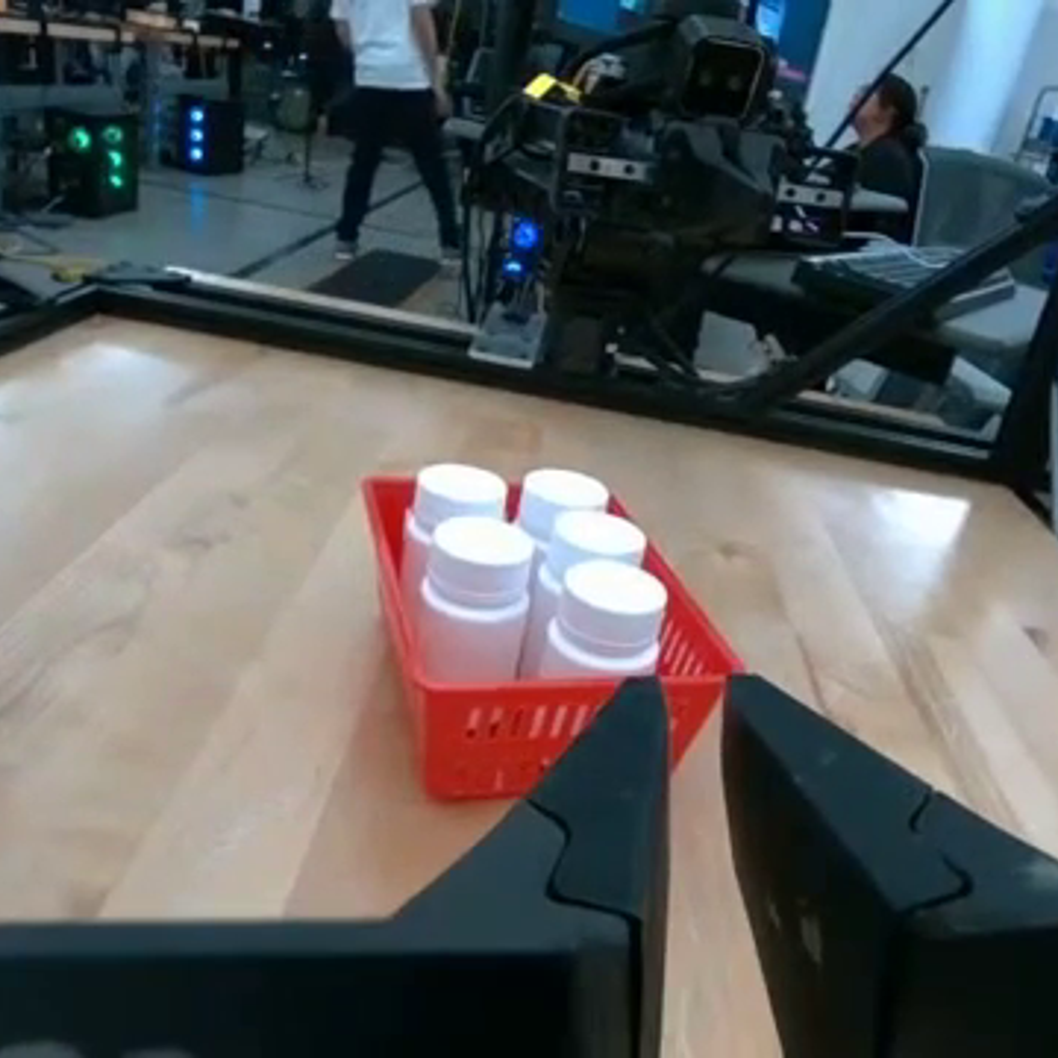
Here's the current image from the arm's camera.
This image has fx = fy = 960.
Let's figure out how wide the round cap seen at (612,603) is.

The span of the round cap seen at (612,603) from edge to edge is 3.4 centimetres.

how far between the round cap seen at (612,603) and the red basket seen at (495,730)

The segment joining the round cap seen at (612,603) and the red basket seen at (495,730) has a length of 5.6 centimetres.

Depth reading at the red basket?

The z-distance from the camera to the red basket is 30.1 centimetres.

